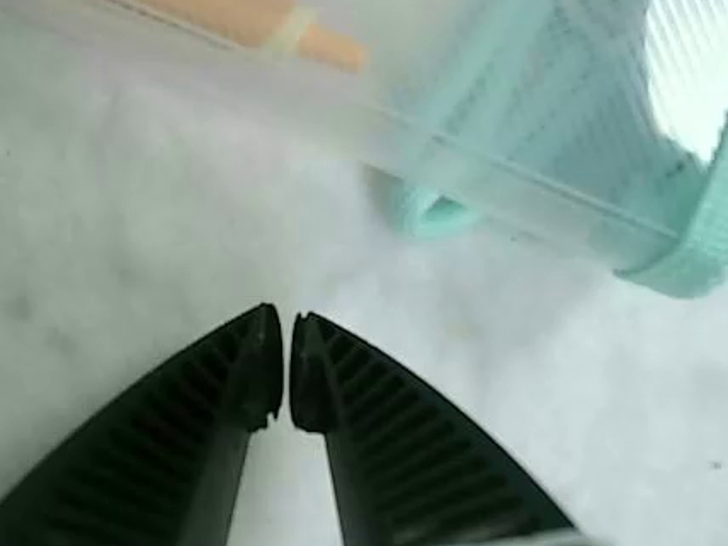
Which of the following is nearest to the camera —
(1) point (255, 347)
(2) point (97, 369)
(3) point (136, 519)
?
(3) point (136, 519)

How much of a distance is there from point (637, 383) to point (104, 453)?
0.440 feet

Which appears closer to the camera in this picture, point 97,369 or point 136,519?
point 136,519

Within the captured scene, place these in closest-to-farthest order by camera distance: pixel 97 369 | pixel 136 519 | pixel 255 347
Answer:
pixel 136 519 → pixel 255 347 → pixel 97 369

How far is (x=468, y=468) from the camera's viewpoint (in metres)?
0.098

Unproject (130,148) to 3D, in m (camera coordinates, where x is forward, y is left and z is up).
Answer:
(0.181, 0.056, 0.030)

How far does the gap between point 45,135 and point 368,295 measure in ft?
0.281

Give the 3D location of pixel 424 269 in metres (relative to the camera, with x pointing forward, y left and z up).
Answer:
(0.189, -0.015, 0.001)

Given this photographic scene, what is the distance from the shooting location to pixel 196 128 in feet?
0.602

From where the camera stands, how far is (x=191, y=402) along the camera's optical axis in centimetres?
11.1

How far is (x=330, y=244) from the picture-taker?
187 millimetres

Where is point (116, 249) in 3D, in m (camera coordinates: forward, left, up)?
(0.179, 0.058, 0.006)

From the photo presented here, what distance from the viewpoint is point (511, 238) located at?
7.45 inches

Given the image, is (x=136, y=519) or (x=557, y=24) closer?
(x=136, y=519)

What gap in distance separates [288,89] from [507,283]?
7.2cm

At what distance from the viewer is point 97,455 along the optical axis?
0.319 ft

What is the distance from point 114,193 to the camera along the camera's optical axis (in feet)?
0.592

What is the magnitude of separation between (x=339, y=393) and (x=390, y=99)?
0.095 meters

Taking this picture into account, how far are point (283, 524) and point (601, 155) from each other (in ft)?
0.381

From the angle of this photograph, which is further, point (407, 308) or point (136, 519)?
point (407, 308)

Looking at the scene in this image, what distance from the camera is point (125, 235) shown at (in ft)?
0.590

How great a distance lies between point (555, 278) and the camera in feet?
0.629

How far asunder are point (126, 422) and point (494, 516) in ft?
0.164
